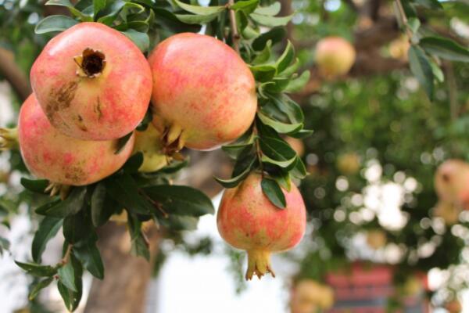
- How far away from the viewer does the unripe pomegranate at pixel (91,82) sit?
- 22.0 inches
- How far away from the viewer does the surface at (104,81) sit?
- 22.2 inches
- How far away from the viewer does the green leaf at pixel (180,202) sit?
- 28.6 inches
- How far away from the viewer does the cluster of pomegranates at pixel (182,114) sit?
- 23.8 inches
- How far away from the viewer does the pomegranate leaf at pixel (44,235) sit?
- 28.3 inches
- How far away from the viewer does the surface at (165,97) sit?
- 23.7 inches
